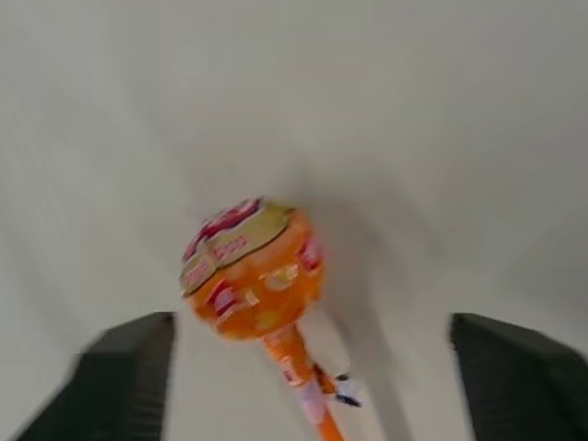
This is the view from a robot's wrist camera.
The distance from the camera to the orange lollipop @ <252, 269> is 12cm.
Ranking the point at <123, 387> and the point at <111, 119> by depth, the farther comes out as the point at <111, 119>.
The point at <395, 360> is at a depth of 13cm.
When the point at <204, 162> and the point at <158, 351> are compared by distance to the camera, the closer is the point at <158, 351>.
